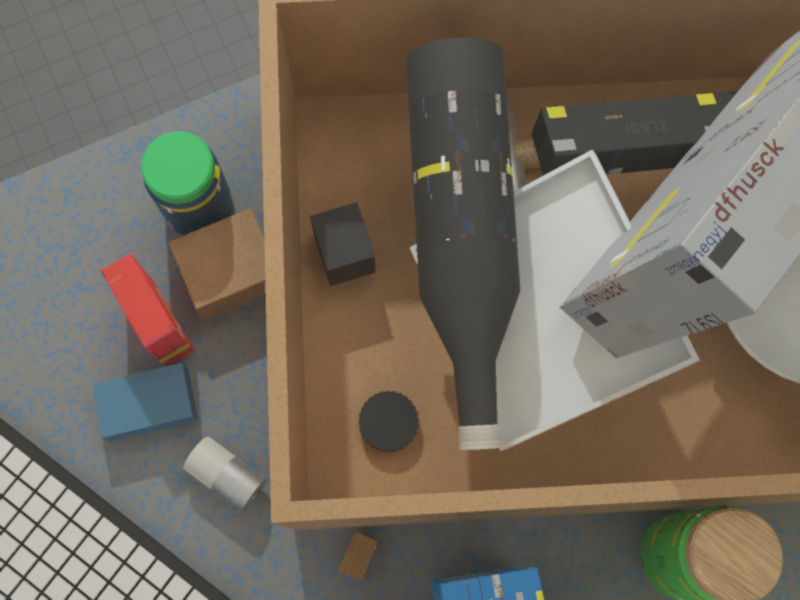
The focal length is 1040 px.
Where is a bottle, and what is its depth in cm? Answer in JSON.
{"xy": [465, 216], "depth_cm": 74.6}
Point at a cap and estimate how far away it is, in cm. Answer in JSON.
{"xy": [388, 421], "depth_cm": 86.4}
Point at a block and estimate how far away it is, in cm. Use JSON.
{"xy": [145, 402], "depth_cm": 85.4}
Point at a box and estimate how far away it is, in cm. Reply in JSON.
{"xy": [147, 310], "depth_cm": 81.6}
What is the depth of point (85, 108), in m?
1.951
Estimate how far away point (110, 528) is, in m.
0.840
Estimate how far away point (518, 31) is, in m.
0.852
